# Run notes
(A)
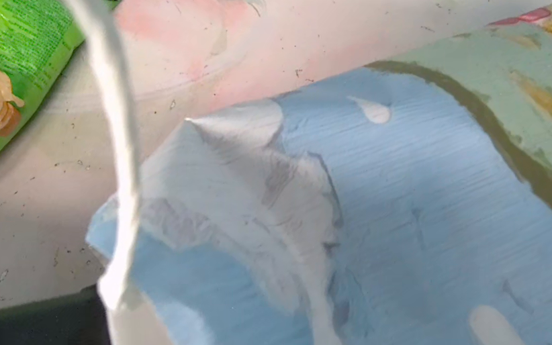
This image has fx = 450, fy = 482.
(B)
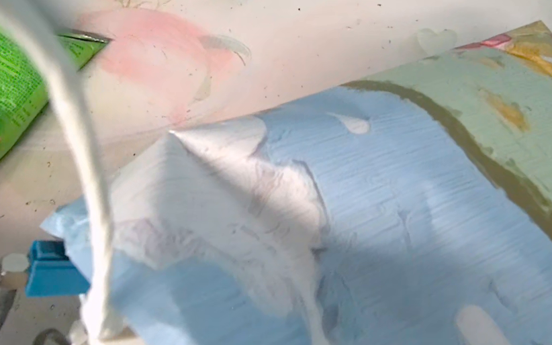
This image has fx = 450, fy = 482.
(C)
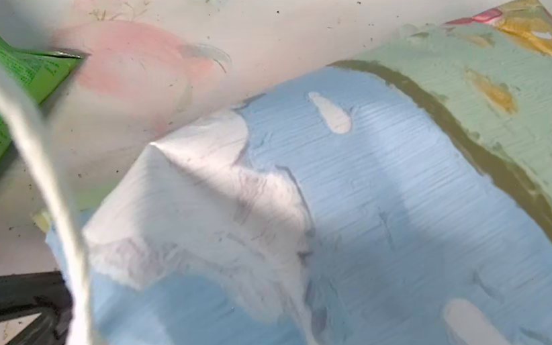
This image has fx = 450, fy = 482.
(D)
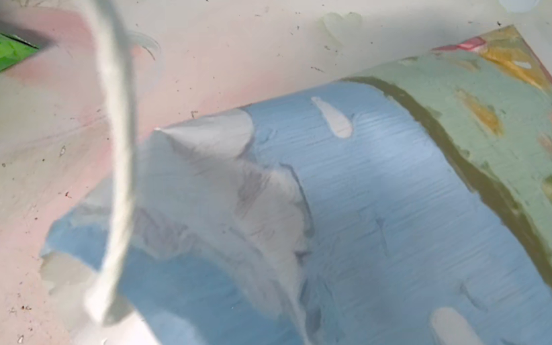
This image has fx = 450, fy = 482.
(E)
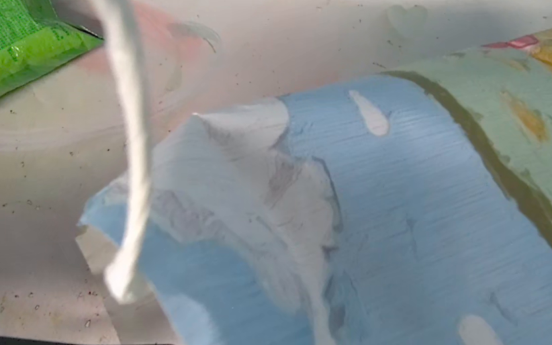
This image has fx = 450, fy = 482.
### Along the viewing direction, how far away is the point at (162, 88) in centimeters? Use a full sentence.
The z-distance from the camera to the point at (162, 88) is 40.0 cm.

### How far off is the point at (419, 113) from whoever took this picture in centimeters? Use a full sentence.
The depth of the point at (419, 113) is 15.2 cm.

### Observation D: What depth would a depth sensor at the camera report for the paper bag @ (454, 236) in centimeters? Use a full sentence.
The z-distance from the camera to the paper bag @ (454, 236) is 15.3 cm.

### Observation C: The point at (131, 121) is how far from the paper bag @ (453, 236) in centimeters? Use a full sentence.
From the paper bag @ (453, 236) to the point at (131, 121) it is 32.0 cm.

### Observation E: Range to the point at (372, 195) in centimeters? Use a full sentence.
The point at (372, 195) sits 13.2 cm from the camera.

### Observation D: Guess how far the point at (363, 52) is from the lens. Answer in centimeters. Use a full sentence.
The point at (363, 52) lies at roughly 39.1 cm from the camera.

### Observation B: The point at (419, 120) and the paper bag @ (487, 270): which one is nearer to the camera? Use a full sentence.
When the point at (419, 120) and the paper bag @ (487, 270) are compared by distance to the camera, the closer is the paper bag @ (487, 270).

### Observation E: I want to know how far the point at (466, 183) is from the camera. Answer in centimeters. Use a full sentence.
From the lens, the point at (466, 183) is about 13.9 cm away.

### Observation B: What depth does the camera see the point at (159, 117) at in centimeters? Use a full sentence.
The distance from the camera to the point at (159, 117) is 40.1 cm.

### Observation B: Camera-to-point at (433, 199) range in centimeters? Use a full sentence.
The depth of the point at (433, 199) is 15.3 cm.

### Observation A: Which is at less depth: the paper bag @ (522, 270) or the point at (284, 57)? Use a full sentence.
Of the point at (284, 57) and the paper bag @ (522, 270), the one nearer the lens is the paper bag @ (522, 270).

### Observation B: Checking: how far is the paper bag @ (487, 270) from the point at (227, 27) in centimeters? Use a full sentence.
Taking depth into account, the paper bag @ (487, 270) and the point at (227, 27) are 34.2 cm apart.

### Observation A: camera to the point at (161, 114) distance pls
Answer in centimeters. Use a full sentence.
Measured from the camera, the point at (161, 114) is 39.1 cm away.

